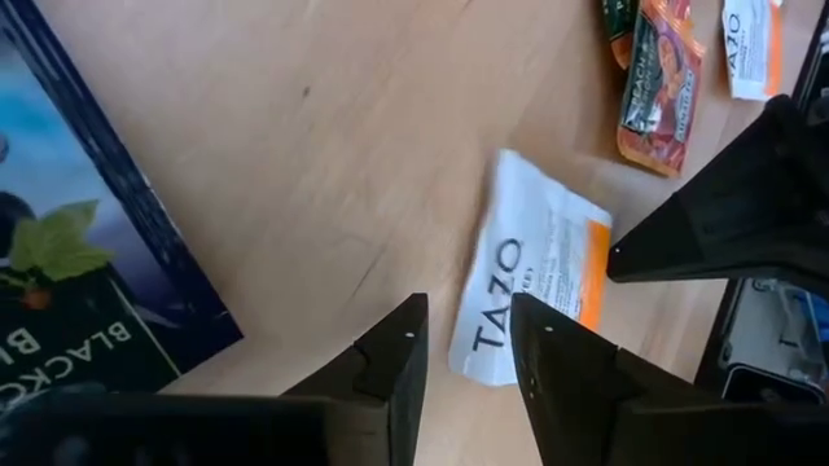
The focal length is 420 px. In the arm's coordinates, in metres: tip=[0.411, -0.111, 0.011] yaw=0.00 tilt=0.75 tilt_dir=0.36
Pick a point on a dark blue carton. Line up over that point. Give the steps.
Dark blue carton: at (78, 271)
Spot straight below the gripper: (428, 302)
Error right in the image ≈ -0.076 m
Error up in the image ≈ 0.019 m
Image right, in the arm's axes = (cos(yaw), sin(yaw)) = (cos(0.00), sin(0.00)) = (1.000, 0.000)
Image up, in the arm's axes = (-sin(yaw), cos(yaw)) = (0.000, 1.000)
Move = error right * image right + error up * image up = -0.076 * (1.000, 0.000) + 0.019 * (0.000, 1.000) = (-0.076, 0.019) m
Target = tip + move = (0.411, -0.111) + (-0.076, 0.019) = (0.335, -0.092) m
Length of the move = sqrt((-0.076)^2 + 0.019^2) = 0.078 m
Lined up already (within 0.02 m)? 0.078 >= 0.02, so no
